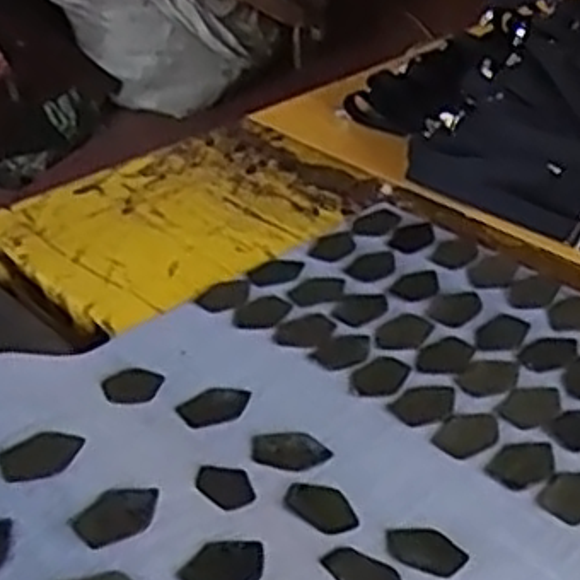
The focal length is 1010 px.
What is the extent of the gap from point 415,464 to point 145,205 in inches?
18.45

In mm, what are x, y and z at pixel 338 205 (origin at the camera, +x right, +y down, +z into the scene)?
(51, -89, 1055)

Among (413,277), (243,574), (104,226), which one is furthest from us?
(104,226)

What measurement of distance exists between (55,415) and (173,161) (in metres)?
0.49

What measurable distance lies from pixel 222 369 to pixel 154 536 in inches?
8.45

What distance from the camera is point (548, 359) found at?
827 millimetres

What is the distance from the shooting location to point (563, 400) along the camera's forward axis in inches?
30.92

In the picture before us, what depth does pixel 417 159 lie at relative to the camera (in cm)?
107.6

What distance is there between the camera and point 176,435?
2.436 ft

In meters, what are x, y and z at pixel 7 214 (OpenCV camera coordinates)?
(-0.289, -0.078, 1.040)

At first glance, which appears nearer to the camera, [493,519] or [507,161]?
[493,519]

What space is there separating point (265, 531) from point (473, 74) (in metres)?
0.63

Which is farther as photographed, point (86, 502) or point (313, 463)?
point (313, 463)

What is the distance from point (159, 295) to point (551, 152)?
0.42 meters

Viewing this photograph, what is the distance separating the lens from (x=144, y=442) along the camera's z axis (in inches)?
28.14

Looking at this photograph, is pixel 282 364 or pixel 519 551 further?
pixel 282 364

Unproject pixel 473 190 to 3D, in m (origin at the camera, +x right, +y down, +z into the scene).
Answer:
(0.190, -0.103, 1.033)

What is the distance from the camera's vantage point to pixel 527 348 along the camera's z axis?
841 mm

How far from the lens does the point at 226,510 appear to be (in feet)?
2.18

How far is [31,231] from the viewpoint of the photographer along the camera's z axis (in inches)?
39.81

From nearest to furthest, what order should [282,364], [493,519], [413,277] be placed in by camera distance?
[493,519]
[282,364]
[413,277]

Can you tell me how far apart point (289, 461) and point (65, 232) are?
0.41 metres

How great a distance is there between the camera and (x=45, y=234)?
1.01m
